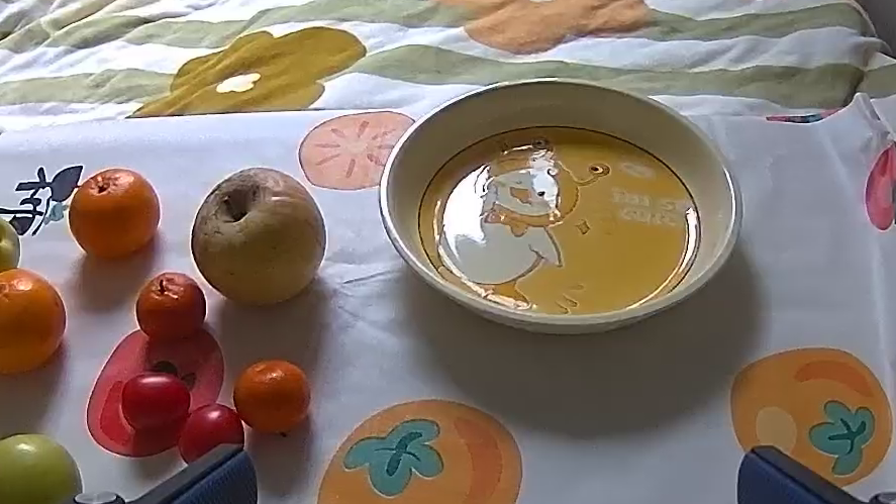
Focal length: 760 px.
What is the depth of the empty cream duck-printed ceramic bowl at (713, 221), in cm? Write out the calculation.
Actual size ≈ 19.7 cm
Opposite edges: (381, 207), (737, 207)
Size in the image = 737 − 381 = 356 px
Distance = focal length × actual size ÷ size in the image = 760 × 19.7 ÷ 356 = 42.1 cm
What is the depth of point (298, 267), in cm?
37.6
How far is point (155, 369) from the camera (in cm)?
37.5
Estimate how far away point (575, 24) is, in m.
0.926
